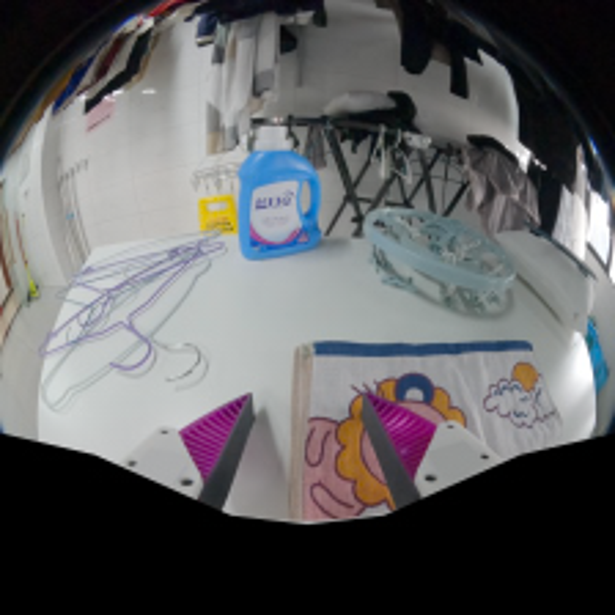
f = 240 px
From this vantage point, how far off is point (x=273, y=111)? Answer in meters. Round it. 1.01 meters or so.
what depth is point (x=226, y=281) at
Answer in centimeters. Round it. 36 centimeters or so.
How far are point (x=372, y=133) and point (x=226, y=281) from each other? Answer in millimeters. Estimated: 1020 millimeters.
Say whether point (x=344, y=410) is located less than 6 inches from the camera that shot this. no
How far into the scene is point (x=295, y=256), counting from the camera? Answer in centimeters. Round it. It's 43 centimeters away.
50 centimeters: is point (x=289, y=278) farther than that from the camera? no
